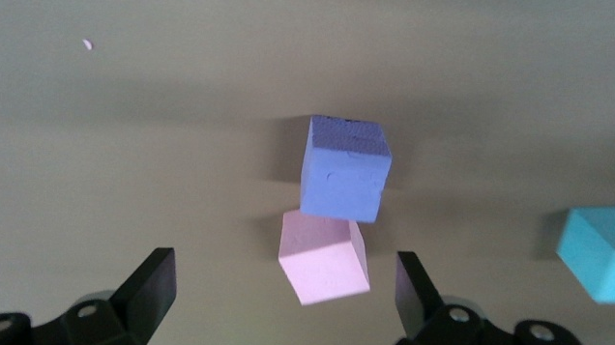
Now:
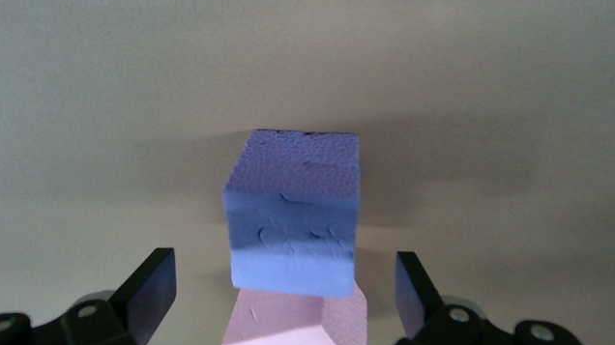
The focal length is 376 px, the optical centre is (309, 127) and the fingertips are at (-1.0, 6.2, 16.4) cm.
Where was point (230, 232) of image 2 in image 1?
[310, 175]
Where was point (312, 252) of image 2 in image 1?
[357, 190]
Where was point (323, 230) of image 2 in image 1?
[367, 176]
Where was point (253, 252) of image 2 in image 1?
[321, 188]
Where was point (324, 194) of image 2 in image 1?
[372, 154]
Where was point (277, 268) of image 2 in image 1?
[332, 199]
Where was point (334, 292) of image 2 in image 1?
[364, 217]
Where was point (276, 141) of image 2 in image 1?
[330, 123]
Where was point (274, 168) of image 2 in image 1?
[337, 138]
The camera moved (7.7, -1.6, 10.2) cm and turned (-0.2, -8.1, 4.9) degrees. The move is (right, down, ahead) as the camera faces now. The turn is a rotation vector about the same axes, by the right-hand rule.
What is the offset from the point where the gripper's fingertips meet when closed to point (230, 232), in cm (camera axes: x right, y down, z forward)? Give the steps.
In image 1: (310, 175)
Lens distortion: small
Corrected for the turn = (310, 175) rotated by (0.2, 8.1, -4.9) degrees = (368, 172)
Disparity in x = 368 - 230 = 138 px
Pixels from centre = 368 - 309 = 59 px
Depth = (focal length * move right - pixels from centre * move ahead) / disparity = (376 * 7.7 - 59 * 10.2) / 138 = (2895.2 - 601.8) / 138 = 2293.4 / 138 = 16.6 cm
Right of the camera = (x - centre x) * depth / focal length = (230 - 309) * 16.6 / 376 = -3.5 cm
Down from the camera = (y - centre y) * depth / focal length = (232 - 127) * 16.6 / 376 = 4.6 cm
From the fingertips = (right, down, depth) - fingertips = (-3.5, 4.6, 16.6) - (-1.0, 6.2, 16.4) = (-2.5, -1.6, 0.2) cm
Between the fingers? maybe
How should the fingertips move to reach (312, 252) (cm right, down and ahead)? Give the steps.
In image 1: (357, 190)
Lens distortion: small
Corrected for the turn = (357, 190) rotated by (0.2, 8.1, -4.9) degrees = (418, 184)
Disparity in x = 418 - 312 = 106 px
Pixels from centre = 418 - 309 = 109 px
Depth = (focal length * move right - pixels from centre * move ahead) / disparity = (376 * 7.7 - 109 * 10.2) / 106 = (2895.2 - 1111.8) / 106 = 1783.4 / 106 = 16.8 cm
Right of the camera = (x - centre x) * depth / focal length = (312 - 309) * 16.8 / 376 = 0.1 cm
Down from the camera = (y - centre y) * depth / focal length = (252 - 127) * 16.8 / 376 = 5.6 cm
From the fingertips = (right, down, depth) - fingertips = (0.1, 5.6, 16.8) - (-1.0, 6.2, 16.4) = (1.1, -0.6, 0.4) cm
Between the fingers? maybe
